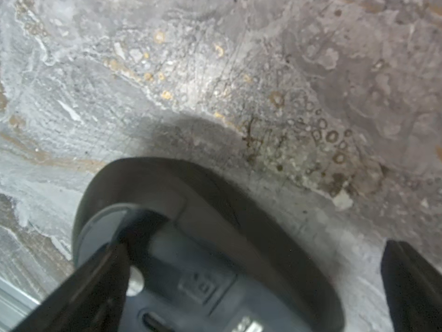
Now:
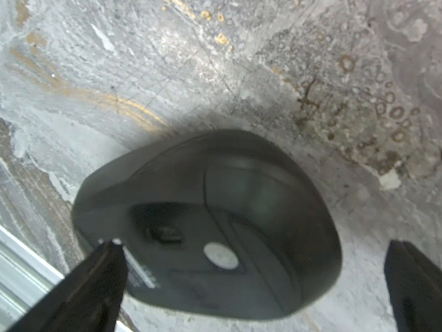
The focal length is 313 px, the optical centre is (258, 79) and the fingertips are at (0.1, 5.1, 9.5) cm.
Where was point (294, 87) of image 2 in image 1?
[237, 128]
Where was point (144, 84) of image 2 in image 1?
[112, 146]
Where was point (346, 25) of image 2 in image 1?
[268, 65]
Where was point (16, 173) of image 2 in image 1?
[24, 241]
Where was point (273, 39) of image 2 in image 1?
[209, 88]
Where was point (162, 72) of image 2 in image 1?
[124, 132]
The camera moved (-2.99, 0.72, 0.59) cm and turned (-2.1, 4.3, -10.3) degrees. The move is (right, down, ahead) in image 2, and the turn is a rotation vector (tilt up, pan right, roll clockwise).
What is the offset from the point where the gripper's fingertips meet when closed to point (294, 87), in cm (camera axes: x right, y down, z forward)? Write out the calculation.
In image 1: (237, 128)
Lens distortion: small
With the camera's turn undone = (237, 128) rotated by (2.1, -4.3, 10.3) degrees = (206, 110)
Disparity in x = 206 − 294 = -88 px
Pixels from centre = 206 − 258 = -52 px
Depth = (focal length × move right − pixels from centre × move ahead) ÷ disparity = (313 × (-2.99) − (-52) × 0.59) ÷ (-88) = (-935.87 − (-30.68)) ÷ (-88) = -905.19 ÷ (-88) = 10.3 cm
Right of the camera = (x − centre x) × depth ÷ focal length = (294 − 258) × 10.3 ÷ 313 = 1.2 cm
Down from the camera = (y − centre y) × depth ÷ focal length = (87 − 79) × 10.3 ÷ 313 = 0.3 cm
Offset = (right, down, depth) − fingertips = (1.2, 0.3, 10.3) − (0.1, 5.1, 9.5) = (1.1, -4.8, 0.8) cm
Would closing now pinch that exact spot? no
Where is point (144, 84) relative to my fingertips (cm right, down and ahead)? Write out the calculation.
In image 1: (112, 146)
Lens distortion: small
With the camera's turn undone = (112, 146) rotated by (2.1, -4.3, 10.3) degrees = (74, 106)
Disparity in x = 74 − 144 = -70 px
Pixels from centre = 74 − 258 = -184 px
Depth = (focal length × move right − pixels from centre × move ahead) ÷ disparity = (313 × (-2.99) − (-184) × 0.59) ÷ (-70) = (-935.87 − (-108.56)) ÷ (-70) = -827.31 ÷ (-70) = 11.8 cm
Right of the camera = (x − centre x) × depth ÷ focal length = (144 − 258) × 11.8 ÷ 313 = -4.3 cm
Down from the camera = (y − centre y) × depth ÷ focal length = (84 − 79) × 11.8 ÷ 313 = 0.2 cm
Offset = (right, down, depth) − fingertips = (-4.3, 0.2, 11.8) − (0.1, 5.1, 9.5) = (-4.4, -4.9, 2.3) cm
Would closing now pinch that exact spot? no
